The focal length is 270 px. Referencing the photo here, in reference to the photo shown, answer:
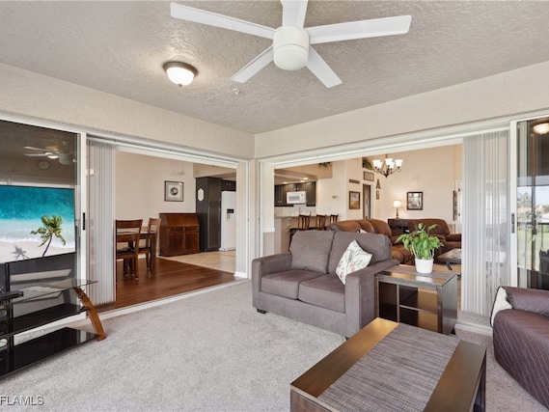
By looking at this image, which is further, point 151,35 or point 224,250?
point 224,250

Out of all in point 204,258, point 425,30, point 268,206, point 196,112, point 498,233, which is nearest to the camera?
point 425,30

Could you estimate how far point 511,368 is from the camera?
1808 mm

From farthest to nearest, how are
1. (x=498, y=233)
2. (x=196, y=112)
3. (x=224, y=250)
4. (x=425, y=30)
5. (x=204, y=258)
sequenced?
(x=224, y=250)
(x=204, y=258)
(x=196, y=112)
(x=498, y=233)
(x=425, y=30)

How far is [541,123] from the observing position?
2.49m

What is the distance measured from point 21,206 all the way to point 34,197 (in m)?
0.13

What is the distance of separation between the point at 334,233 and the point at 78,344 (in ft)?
8.96

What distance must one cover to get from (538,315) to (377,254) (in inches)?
51.6

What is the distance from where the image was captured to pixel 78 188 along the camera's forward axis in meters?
3.11

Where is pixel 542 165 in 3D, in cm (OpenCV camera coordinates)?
(254, -38, 249)

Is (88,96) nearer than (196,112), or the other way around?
(88,96)

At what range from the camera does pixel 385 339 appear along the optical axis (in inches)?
62.2

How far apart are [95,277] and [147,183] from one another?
14.1 feet

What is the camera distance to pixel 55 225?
290 centimetres

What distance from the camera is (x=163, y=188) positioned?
297 inches

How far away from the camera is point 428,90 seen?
9.81ft

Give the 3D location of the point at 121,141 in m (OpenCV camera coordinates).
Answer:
(-1.92, -0.81, 3.54)

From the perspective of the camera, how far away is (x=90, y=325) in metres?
2.92

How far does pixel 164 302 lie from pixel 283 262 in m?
1.63

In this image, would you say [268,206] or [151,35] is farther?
[268,206]

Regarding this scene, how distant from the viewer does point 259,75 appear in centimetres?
275

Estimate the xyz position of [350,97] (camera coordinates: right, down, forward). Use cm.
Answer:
(92, -130, 326)

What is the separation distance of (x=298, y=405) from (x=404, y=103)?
3.26 meters
